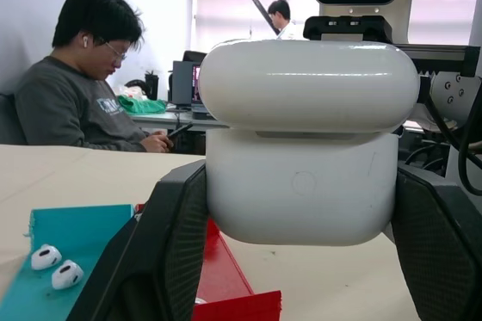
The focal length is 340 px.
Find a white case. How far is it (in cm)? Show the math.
Position in the image: (304, 142)
Opposite edges: (207, 185), (394, 191)
Size in pixels = sqrt((394 - 207)^2 + (191 - 185)^2) = 187 px
Real size: about 4.9 cm
Distance from the camera = focal length * real size / size in pixels = 340 * 4.9 / 187 = 8.9 cm
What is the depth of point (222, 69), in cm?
7.6
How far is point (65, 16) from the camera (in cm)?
89.8
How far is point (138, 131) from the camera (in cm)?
105.3
